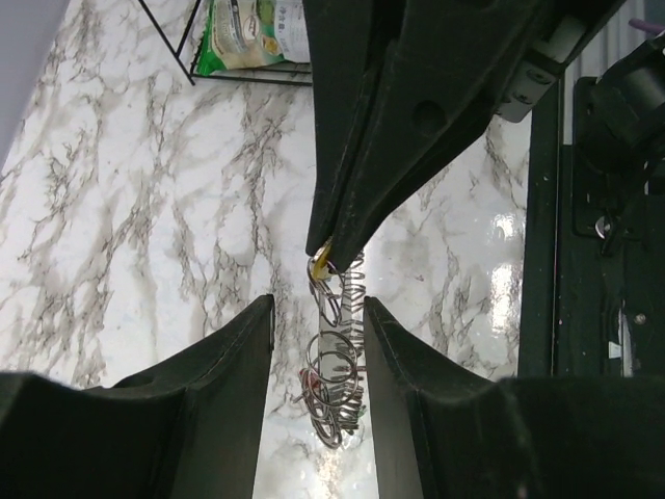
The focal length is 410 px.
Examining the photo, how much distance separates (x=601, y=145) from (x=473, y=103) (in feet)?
1.272

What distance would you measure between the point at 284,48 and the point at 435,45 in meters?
0.455

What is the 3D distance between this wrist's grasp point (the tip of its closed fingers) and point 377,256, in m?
0.323

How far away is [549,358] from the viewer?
16.44 inches

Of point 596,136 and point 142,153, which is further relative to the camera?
point 142,153

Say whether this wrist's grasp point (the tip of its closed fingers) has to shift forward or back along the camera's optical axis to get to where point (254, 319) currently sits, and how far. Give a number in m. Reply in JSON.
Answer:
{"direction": "back", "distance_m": 0.032}

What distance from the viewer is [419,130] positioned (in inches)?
3.78

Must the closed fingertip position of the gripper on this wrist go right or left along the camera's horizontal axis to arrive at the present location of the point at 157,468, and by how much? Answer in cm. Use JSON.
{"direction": "left", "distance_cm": 1.9}

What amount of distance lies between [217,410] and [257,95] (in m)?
0.538

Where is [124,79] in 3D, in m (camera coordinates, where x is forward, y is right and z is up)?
(0.589, -0.309, 0.256)

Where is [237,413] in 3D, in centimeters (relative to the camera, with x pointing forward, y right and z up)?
(9.2, -2.2, -3.6)

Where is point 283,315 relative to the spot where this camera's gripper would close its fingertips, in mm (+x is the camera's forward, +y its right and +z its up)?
(314, -53, -51)

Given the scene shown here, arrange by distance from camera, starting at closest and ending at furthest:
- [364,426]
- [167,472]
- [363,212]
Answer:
[167,472], [363,212], [364,426]

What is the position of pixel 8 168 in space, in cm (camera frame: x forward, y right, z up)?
(57.4, -46.6, 12.2)

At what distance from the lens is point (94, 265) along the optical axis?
1.685 feet

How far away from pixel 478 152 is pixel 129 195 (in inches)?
17.64

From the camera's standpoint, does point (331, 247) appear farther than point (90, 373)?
No

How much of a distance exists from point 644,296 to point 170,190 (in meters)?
0.559

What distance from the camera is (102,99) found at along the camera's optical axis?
58.5 cm

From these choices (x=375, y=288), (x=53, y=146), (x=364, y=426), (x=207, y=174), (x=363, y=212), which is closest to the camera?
(x=363, y=212)

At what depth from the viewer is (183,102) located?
56.3cm

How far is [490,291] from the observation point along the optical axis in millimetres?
440

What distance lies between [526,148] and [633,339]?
0.771 ft

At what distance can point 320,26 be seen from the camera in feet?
0.294

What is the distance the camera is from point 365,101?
0.099m

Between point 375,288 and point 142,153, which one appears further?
point 142,153

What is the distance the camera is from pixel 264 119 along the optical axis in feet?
1.763
